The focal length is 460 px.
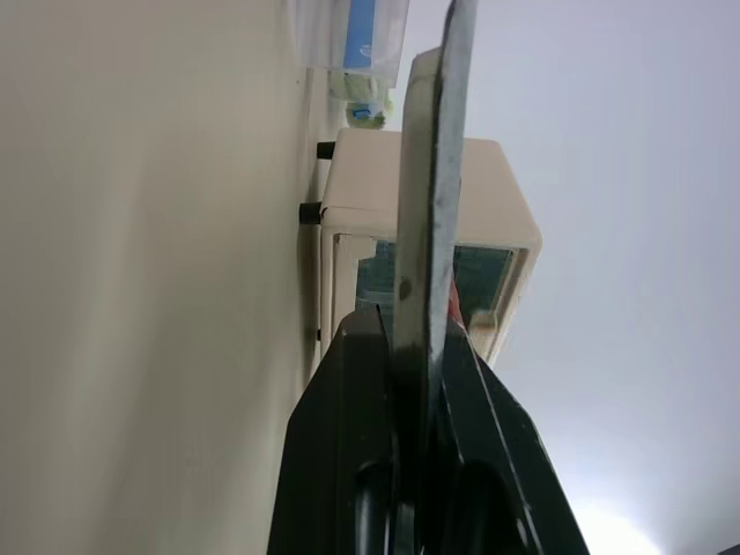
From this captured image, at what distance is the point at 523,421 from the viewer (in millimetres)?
62

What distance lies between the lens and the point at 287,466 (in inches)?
2.34

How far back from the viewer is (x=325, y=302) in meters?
0.259

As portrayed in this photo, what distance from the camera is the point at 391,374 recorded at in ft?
0.218

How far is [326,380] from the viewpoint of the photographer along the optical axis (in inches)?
2.64

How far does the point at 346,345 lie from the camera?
0.072 meters

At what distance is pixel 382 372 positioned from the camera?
0.066 metres

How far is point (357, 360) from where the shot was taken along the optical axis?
2.70 inches

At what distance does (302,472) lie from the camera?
0.058 m
